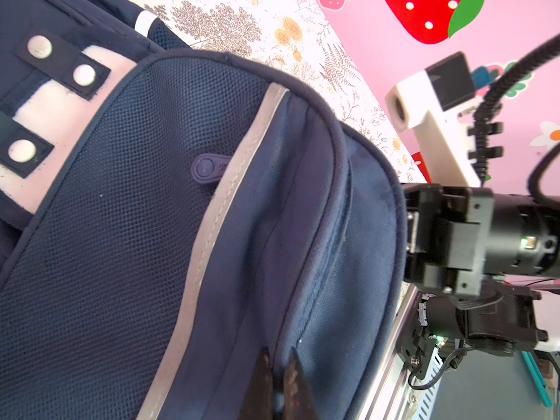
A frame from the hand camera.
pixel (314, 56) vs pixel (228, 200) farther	pixel (314, 56)
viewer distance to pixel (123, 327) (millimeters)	131
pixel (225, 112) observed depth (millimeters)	134
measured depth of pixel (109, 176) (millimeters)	145
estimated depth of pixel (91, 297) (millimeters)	134
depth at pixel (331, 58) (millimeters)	498
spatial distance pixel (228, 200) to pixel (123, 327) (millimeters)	91
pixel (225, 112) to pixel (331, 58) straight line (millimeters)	453
